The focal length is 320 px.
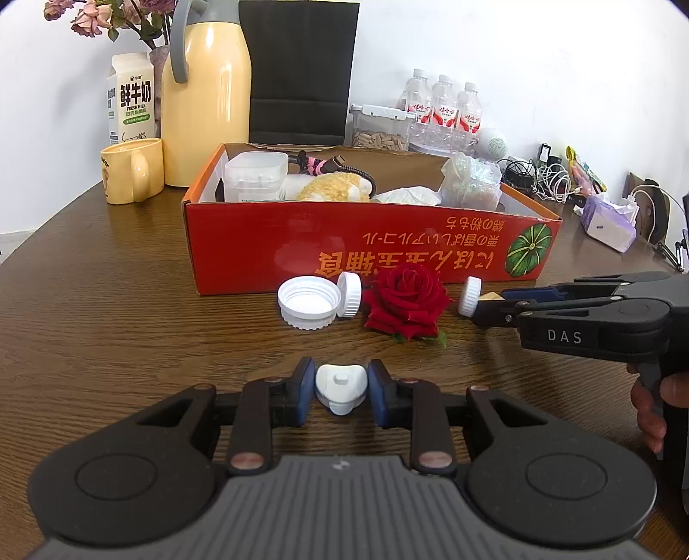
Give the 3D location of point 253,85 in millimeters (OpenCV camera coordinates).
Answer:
(-155, -355, 470)

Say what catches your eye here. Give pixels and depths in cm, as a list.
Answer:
- large white lid (308, 302): 20.1 cm
- yellow thermos (207, 95): 34.7 cm
- tissue pack (609, 224): 44.4 cm
- small white heart-shaped cap (340, 386): 14.1 cm
- red cardboard box (345, 241): 21.6 cm
- milk carton (131, 99): 37.7 cm

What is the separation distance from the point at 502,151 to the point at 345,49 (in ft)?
1.399

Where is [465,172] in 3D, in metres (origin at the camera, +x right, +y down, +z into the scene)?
(0.118, -0.111, 0.278)

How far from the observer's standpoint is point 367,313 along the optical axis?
8.72 inches

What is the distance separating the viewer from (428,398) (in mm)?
90

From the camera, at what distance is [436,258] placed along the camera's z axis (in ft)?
0.800

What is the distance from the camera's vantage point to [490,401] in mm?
86

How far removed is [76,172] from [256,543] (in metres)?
0.883

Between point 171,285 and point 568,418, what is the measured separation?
297mm

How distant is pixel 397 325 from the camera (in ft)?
0.643

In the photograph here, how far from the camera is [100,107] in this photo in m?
0.485

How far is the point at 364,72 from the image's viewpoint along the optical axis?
1.864 feet

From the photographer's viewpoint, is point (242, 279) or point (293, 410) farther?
point (242, 279)

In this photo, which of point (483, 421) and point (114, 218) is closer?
point (483, 421)

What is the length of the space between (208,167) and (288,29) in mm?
384

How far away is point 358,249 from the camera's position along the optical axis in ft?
0.726

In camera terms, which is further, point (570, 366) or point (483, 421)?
point (570, 366)
